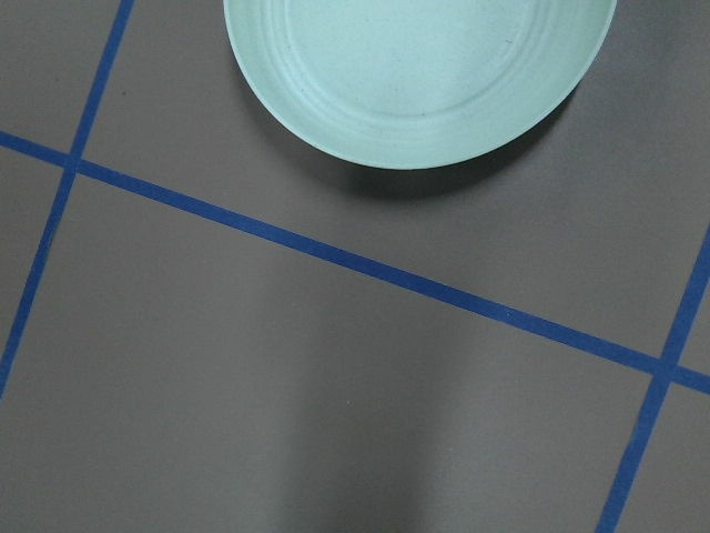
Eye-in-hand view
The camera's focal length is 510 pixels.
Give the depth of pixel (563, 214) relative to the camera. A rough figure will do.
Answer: Somewhere near 31 centimeters.
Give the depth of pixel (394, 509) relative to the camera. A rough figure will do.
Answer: Somewhere near 32 centimeters.
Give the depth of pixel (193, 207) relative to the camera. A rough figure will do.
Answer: Somewhere near 34 centimeters.
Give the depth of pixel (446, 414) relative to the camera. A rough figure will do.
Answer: Somewhere near 32 centimeters.
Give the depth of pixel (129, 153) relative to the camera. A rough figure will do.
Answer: Somewhere near 35 centimeters.
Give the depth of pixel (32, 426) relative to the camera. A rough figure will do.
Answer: Somewhere near 36 centimeters.
